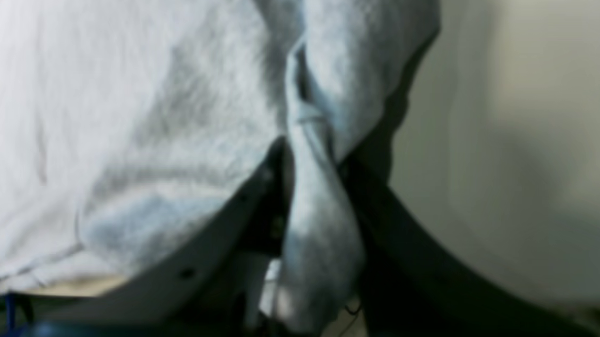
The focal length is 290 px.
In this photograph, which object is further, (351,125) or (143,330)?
(351,125)

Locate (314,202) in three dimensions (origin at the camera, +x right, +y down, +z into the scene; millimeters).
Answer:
(4, 9, 79)

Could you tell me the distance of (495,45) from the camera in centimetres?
9.5

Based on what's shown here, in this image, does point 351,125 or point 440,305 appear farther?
point 351,125

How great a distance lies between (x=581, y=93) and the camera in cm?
8.6

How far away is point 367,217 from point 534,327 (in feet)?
0.127

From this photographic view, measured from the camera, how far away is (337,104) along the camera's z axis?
0.094 m

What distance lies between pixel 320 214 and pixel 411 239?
2.4 centimetres

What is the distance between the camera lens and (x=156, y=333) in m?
0.039

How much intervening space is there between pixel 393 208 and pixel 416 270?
22mm

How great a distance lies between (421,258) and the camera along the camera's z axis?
6.1cm

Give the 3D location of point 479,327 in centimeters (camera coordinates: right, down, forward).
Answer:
(2.9, 2.6, 4.5)

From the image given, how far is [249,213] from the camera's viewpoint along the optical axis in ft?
0.255

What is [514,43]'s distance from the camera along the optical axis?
0.093 meters

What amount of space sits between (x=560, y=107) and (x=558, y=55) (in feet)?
0.053

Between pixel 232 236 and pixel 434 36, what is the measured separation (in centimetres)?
9.6

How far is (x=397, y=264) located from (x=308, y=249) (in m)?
0.026

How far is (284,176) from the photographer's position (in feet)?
0.318

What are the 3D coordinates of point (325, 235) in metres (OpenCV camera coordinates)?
(0.007, 0.018, 0.077)

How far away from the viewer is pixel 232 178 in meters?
0.143
